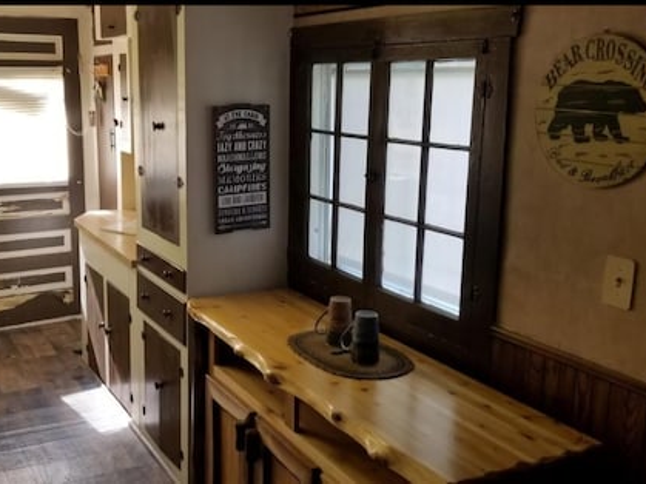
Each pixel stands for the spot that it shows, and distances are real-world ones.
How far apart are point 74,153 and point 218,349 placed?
2.84 m

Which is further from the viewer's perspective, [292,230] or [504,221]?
[292,230]

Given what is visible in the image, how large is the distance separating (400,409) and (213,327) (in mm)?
888

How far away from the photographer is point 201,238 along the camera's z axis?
2.99 meters

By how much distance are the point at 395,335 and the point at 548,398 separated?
643 millimetres

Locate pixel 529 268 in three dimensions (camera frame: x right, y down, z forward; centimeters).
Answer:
(54, 7, 213)

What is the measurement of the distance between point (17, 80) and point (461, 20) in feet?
11.8

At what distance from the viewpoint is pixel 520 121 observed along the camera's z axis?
6.88ft

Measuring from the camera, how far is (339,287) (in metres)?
2.90

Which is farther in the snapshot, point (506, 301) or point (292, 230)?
point (292, 230)

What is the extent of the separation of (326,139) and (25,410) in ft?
7.27

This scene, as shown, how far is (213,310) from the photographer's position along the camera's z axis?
2848 mm

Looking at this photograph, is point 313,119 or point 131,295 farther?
point 131,295

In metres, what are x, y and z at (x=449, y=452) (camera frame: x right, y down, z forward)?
(0.29, 0.48, 1.84)

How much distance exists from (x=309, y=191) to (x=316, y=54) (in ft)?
1.70

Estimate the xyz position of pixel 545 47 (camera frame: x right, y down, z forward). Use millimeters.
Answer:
(548, -483, 2001)

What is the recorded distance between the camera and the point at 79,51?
16.6 ft

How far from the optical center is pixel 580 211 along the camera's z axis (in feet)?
6.46

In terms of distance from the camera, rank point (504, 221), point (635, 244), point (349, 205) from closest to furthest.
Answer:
point (635, 244)
point (504, 221)
point (349, 205)

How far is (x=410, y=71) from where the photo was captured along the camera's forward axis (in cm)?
245

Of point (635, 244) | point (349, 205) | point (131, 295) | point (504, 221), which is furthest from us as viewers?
point (131, 295)

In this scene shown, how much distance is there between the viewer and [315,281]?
302 centimetres

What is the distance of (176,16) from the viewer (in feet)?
9.34
